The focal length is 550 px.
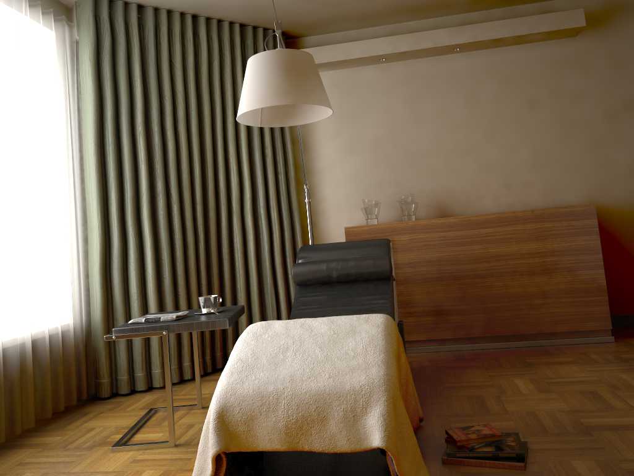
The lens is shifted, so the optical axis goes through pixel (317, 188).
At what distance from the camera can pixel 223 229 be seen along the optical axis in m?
3.84

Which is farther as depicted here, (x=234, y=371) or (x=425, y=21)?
(x=425, y=21)

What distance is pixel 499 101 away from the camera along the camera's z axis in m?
4.18

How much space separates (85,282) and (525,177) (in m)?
3.14

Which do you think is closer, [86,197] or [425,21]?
[86,197]

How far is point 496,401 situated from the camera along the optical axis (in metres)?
2.57

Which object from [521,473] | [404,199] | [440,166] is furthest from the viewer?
[440,166]

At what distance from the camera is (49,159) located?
10.00 feet

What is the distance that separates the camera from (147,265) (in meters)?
3.43

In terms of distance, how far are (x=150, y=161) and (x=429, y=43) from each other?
219 centimetres

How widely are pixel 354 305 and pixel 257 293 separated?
112cm

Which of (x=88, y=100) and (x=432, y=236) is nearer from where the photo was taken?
(x=88, y=100)

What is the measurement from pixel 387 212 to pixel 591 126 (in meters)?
1.64

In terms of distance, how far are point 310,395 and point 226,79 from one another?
8.94ft

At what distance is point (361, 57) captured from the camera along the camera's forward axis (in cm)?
416

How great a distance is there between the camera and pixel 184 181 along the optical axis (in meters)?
3.67

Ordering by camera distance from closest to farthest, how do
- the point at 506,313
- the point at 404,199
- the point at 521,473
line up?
the point at 521,473 → the point at 506,313 → the point at 404,199

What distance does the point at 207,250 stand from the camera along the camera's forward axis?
3.78m

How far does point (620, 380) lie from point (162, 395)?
2.49 m

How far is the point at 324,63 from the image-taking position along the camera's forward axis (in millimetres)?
4215

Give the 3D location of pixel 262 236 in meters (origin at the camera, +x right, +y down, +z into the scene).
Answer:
(-0.39, 0.35, 3.98)

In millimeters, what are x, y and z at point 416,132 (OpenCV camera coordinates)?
(781, -440, 4270)

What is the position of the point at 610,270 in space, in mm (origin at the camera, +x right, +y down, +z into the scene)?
(2130, 592, 3964)
